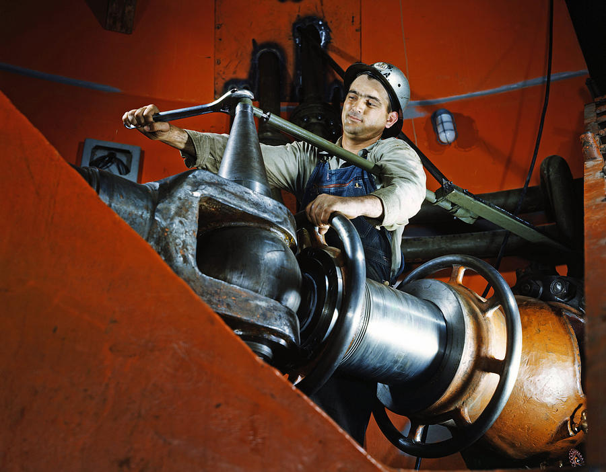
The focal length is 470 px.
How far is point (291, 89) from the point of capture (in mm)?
2820

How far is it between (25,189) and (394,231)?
4.66 feet

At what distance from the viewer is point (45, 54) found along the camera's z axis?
7.77 ft

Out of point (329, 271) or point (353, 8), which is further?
point (353, 8)

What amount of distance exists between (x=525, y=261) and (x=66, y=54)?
8.72 ft

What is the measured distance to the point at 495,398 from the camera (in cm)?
105

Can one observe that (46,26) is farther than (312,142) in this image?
Yes

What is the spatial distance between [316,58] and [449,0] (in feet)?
3.04

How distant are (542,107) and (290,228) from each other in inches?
93.9

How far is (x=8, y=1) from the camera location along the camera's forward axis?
7.63 feet

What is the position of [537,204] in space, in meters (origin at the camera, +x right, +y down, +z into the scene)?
(1.24, -0.17, 2.48)

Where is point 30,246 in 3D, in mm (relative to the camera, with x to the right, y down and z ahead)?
(-263, 10, 453)

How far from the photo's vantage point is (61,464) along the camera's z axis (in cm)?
42

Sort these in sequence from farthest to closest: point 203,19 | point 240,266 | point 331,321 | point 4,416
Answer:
point 203,19 → point 331,321 → point 240,266 → point 4,416

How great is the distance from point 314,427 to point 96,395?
0.69ft

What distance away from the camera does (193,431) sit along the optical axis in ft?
1.45

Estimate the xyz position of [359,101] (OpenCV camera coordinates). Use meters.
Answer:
(0.23, -0.56, 1.95)

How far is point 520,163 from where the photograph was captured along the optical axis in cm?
263

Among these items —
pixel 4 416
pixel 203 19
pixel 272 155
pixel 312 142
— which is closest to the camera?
pixel 4 416

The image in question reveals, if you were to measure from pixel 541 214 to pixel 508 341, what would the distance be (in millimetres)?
1816

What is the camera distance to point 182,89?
2594 mm

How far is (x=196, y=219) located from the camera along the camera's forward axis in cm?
69

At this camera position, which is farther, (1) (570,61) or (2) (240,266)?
(1) (570,61)
